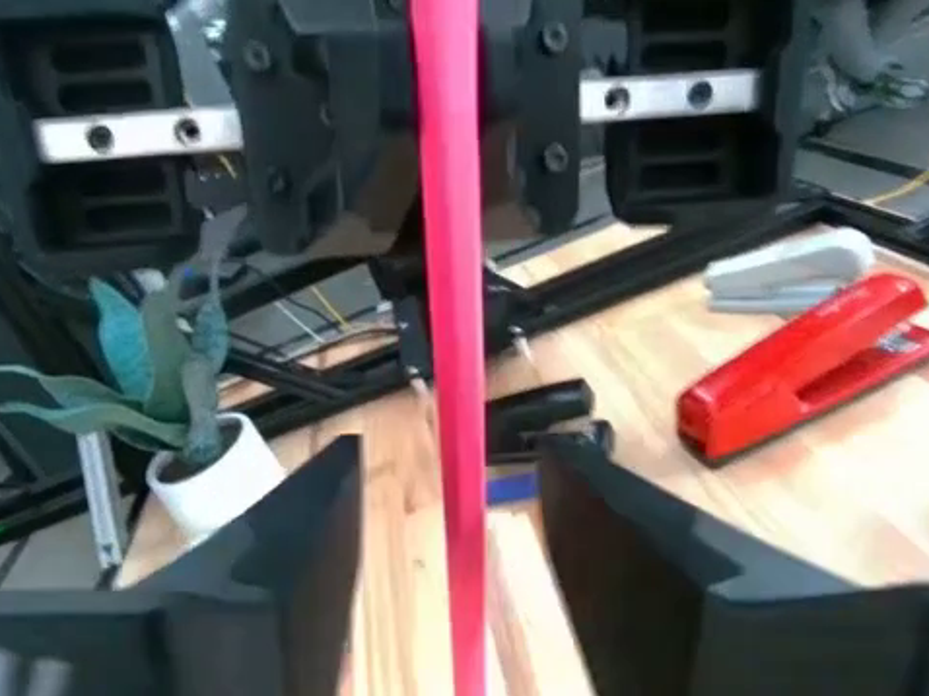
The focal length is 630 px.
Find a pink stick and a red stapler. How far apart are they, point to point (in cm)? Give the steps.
Pink stick: at (446, 292), depth ≈ 8.9 cm
Red stapler: at (815, 366), depth ≈ 38.8 cm
Gap in the image plane ≈ 25.3 cm
Depth gap = 38.8 - 8.9 = 29.9 cm
Distance = √(gap in the image plane² + depth gap²) = √(25.3² + 29.9²) = 39.2 cm
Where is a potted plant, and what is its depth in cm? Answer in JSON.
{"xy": [164, 391], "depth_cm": 45.9}
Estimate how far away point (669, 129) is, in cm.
15.0
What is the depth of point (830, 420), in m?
0.39
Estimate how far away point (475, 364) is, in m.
0.09
